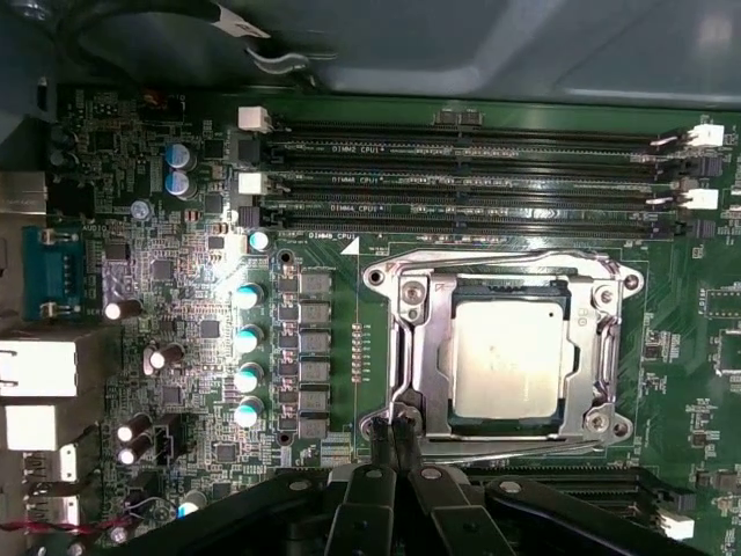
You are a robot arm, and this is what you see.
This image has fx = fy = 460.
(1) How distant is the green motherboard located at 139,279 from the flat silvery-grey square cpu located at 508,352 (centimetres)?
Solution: 13.4 centimetres
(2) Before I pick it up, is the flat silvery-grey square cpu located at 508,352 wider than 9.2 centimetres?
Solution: no
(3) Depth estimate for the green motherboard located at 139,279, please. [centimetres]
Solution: The depth is 16.3 centimetres.
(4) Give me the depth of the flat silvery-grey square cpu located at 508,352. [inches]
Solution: Somewhere near 6.4 inches.
